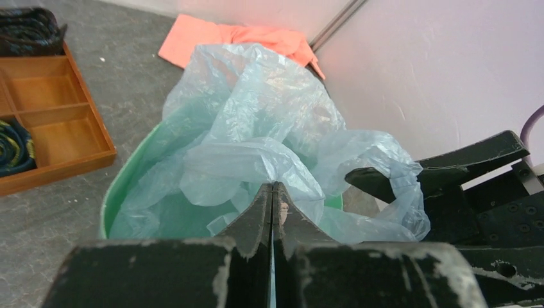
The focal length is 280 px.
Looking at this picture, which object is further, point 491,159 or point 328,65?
point 328,65

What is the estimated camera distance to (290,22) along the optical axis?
0.837 metres

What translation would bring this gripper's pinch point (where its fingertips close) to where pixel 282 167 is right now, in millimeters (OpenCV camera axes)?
(5, -12, 8)

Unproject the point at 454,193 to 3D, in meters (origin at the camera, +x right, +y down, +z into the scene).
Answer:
(0.141, 0.031, 0.217)

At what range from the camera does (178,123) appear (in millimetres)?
237

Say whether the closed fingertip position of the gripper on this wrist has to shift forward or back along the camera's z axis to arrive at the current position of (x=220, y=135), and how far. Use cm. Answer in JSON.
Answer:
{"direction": "forward", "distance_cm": 6.3}

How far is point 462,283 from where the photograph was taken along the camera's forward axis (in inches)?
1.19

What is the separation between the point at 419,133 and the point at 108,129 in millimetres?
719

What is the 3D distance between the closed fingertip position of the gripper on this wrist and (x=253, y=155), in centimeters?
2.3

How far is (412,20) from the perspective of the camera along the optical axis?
28.70 inches

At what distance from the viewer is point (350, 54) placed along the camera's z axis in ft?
2.883

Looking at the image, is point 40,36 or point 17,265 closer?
point 17,265

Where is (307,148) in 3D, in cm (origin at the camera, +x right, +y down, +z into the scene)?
(2.9, -0.6, 25.5)

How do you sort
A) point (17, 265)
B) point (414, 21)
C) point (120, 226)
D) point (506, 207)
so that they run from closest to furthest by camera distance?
point (506, 207) < point (120, 226) < point (17, 265) < point (414, 21)

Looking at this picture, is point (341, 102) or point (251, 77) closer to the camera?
point (251, 77)

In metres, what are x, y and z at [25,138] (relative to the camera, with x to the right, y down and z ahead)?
(-0.302, -0.020, 0.330)

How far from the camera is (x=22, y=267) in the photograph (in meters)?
0.333

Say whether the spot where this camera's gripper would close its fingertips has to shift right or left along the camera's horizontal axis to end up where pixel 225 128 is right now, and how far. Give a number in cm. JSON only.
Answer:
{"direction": "left", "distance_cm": 3.7}

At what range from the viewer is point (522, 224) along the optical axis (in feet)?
0.579

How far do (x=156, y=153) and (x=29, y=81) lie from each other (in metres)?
0.346

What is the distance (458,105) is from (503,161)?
564mm

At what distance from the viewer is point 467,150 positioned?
20.5cm

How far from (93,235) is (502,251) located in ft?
1.486

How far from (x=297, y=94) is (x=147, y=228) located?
0.576ft

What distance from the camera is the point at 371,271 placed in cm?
3.1

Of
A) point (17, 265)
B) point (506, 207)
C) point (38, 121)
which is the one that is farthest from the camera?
point (38, 121)

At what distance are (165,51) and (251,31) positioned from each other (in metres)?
0.268
